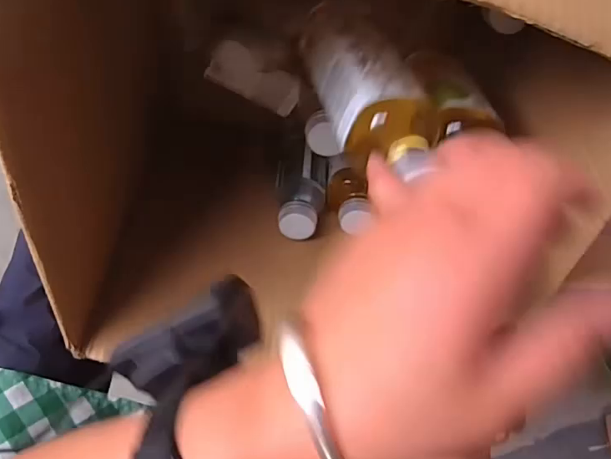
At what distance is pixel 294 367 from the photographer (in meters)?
0.147

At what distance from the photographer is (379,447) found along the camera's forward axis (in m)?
0.137

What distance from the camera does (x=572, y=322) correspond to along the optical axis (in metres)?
0.133

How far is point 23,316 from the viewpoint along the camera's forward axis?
41.1 cm

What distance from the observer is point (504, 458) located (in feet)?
5.742

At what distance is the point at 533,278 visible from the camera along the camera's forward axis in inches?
5.24
